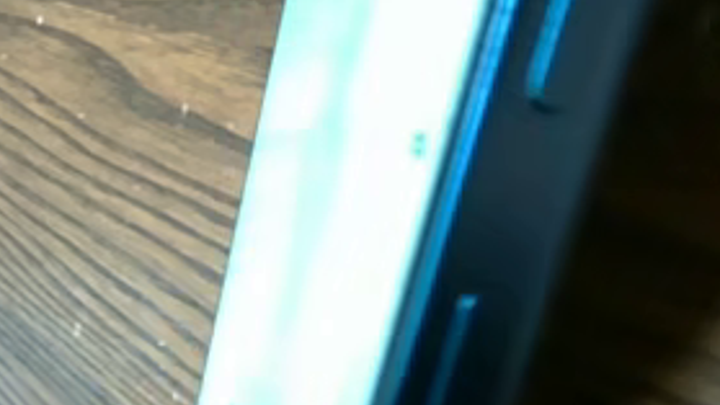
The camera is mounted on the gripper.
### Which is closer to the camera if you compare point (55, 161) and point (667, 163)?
point (667, 163)

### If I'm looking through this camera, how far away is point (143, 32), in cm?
14.5

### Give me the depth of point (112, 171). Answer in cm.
15.6

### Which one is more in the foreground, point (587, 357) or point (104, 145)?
point (587, 357)

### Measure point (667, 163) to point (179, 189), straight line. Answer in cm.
8.3

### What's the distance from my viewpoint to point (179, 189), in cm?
14.1

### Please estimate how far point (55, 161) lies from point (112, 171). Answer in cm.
2.3

